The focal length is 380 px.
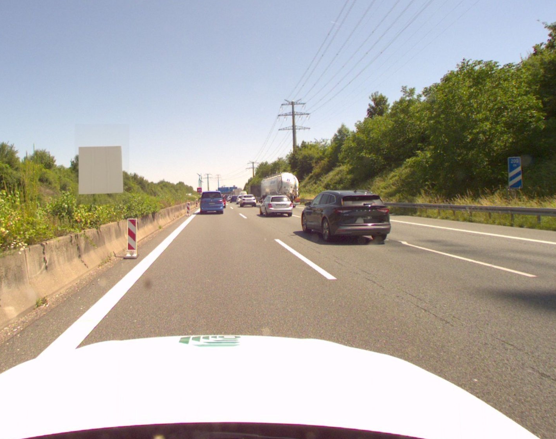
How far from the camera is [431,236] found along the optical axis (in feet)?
45.7

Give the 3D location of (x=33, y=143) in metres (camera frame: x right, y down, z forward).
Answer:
(-4.63, -1.40, 6.35)

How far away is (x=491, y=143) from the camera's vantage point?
2777cm

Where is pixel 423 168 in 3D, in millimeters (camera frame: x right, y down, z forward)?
(9736, -3624, 28878)

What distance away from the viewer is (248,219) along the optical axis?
23041mm

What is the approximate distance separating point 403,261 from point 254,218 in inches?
630

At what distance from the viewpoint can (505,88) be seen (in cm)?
2659

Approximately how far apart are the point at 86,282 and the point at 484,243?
10.7 m

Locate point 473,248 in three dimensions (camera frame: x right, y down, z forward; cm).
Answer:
(485, 70, 1105)

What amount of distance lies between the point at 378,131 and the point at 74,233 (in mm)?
42395

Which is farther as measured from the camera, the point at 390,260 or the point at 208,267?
the point at 390,260

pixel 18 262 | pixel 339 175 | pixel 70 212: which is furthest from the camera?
pixel 339 175

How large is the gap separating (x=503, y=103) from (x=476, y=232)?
13197 mm

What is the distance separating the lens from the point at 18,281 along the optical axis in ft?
15.2

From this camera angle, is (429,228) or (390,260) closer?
(390,260)

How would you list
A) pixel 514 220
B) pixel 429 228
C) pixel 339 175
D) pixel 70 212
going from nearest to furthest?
pixel 70 212 < pixel 429 228 < pixel 514 220 < pixel 339 175

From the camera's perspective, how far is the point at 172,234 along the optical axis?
1440 centimetres

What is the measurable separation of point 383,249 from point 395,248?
41 cm

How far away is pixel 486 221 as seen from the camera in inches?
773

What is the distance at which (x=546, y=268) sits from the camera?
8.49 m

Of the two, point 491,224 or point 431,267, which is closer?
point 431,267

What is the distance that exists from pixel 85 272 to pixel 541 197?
21940 mm

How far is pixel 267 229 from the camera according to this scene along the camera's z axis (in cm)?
1636
